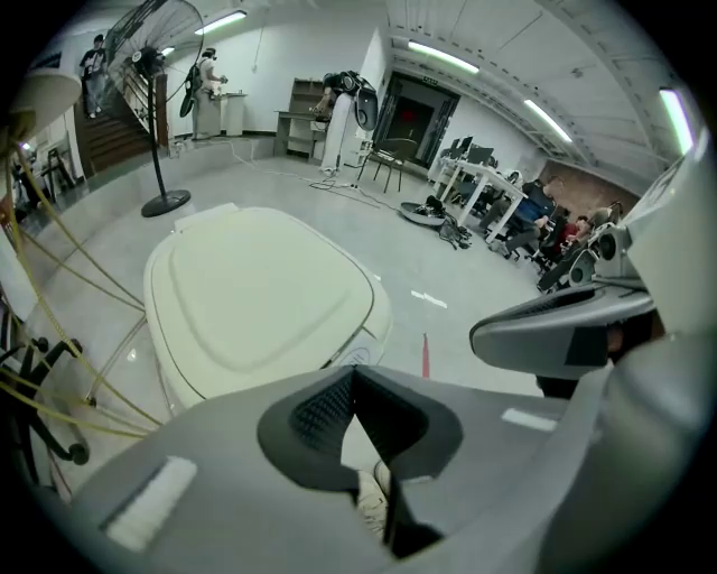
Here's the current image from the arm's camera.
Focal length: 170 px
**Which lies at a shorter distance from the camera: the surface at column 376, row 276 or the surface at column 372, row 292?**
The surface at column 372, row 292 is closest.

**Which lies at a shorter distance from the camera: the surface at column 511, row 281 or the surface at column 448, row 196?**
The surface at column 511, row 281 is closest.

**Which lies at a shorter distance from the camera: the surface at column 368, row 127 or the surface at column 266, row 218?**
The surface at column 266, row 218 is closest.

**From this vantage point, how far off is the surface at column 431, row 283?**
Maybe 90.6 cm.

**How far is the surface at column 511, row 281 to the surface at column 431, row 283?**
approx 113.5 cm

